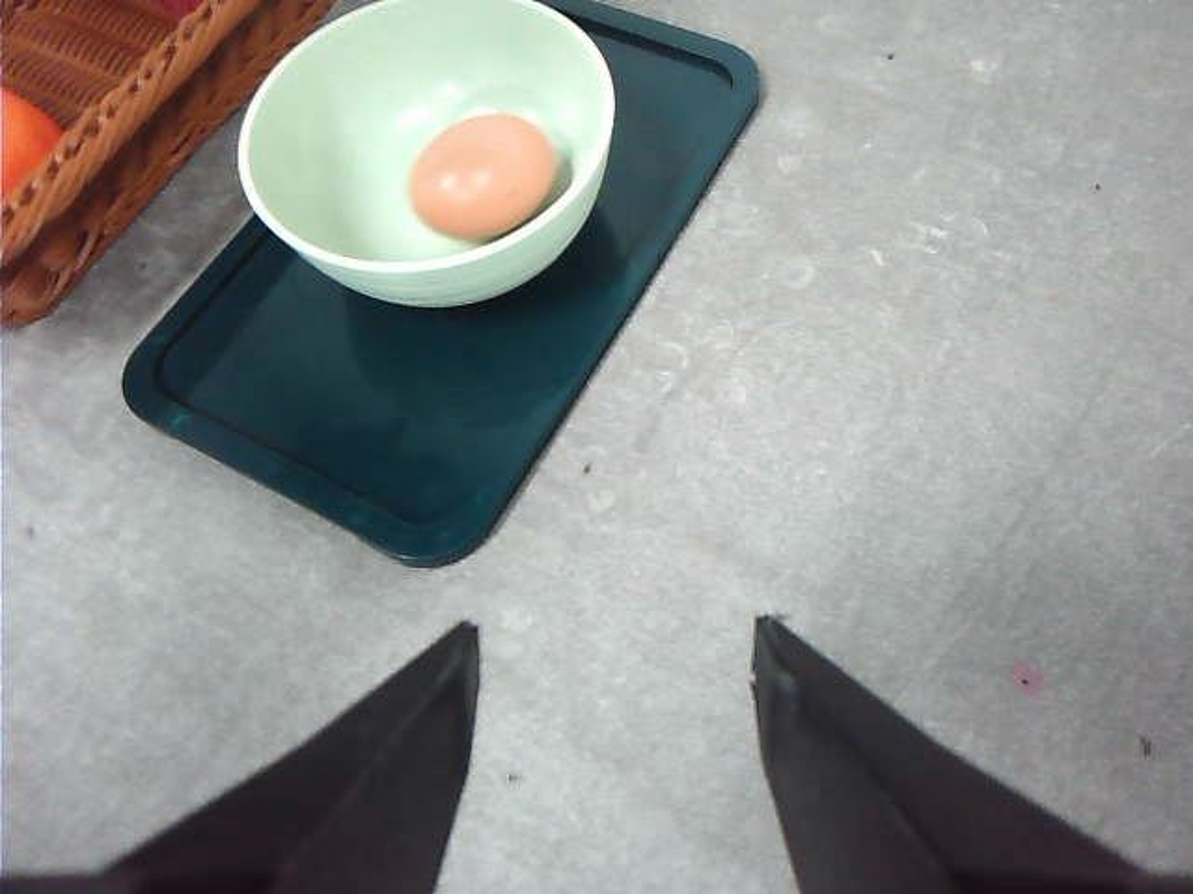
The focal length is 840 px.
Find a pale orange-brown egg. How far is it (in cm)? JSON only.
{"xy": [481, 177], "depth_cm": 31.1}
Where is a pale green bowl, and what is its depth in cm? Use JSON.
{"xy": [345, 112], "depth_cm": 33.5}
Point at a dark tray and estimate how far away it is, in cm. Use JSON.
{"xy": [399, 419], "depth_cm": 31.4}
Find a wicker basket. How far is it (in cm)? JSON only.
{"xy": [138, 82], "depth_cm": 31.3}
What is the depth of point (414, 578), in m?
0.291
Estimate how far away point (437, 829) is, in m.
0.102
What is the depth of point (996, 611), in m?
0.275
